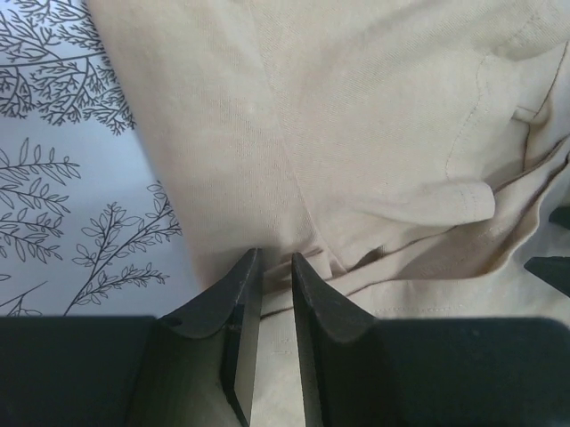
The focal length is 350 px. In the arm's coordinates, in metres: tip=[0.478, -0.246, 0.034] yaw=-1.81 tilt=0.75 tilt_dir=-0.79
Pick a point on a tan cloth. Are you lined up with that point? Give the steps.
Tan cloth: pixel (383, 140)
Spot straight below the gripper: (269, 254)
Error right in the picture: about 0.058 m
Error up in the picture: about 0.048 m
Picture right, in the arm's axes = (cos(yaw), sin(yaw)) = (cos(-1.81), sin(-1.81)) = (-0.237, -0.972)
Picture up, in the arm's axes = (-sin(yaw), cos(yaw)) = (0.972, -0.237)
Move = error right * picture right + error up * picture up = 0.058 * (-0.237, -0.972) + 0.048 * (0.972, -0.237) = (0.033, -0.068) m
New position = tip + move = (0.478, -0.246) + (0.033, -0.068) = (0.511, -0.314) m
Distance to move = sqrt(0.033^2 + (-0.068)^2) = 0.076 m
Lined up (within 0.02 m)? 0.076 >= 0.02, so no
